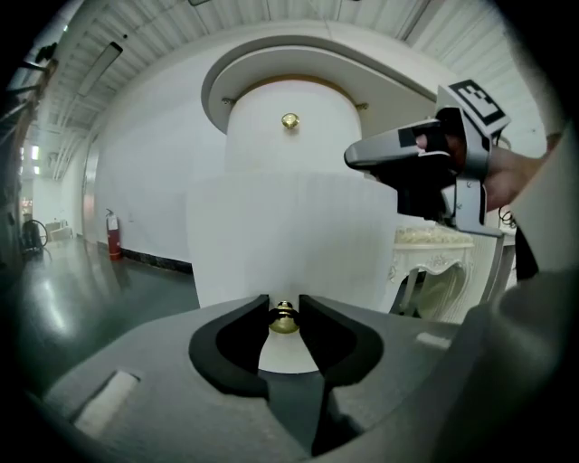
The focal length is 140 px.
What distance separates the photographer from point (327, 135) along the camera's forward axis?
20.1cm

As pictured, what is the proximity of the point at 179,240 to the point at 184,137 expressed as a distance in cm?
71.7

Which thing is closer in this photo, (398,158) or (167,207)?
(398,158)

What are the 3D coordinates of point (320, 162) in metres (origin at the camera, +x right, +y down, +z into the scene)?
(0.051, -0.108, 0.203)

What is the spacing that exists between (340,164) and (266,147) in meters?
0.13

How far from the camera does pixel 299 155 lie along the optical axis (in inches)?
7.72

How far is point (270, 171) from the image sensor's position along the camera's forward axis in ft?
0.66

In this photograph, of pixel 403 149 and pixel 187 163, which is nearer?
pixel 403 149

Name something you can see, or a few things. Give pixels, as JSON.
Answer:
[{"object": "red fire extinguisher", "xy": [112, 238]}, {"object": "small brass knob", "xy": [283, 318]}]

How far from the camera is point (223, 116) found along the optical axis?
296mm

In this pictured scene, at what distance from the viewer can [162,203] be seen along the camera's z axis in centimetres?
76.2

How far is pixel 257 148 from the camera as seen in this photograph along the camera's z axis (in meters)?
0.20

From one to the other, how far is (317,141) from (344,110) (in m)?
0.11

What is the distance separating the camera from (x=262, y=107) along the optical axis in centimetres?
18.9

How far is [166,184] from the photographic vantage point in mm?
747

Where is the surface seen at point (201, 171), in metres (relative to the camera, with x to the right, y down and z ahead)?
(-0.544, -0.365, 0.728)

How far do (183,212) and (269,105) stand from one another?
0.88 m

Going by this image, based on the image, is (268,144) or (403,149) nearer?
(403,149)
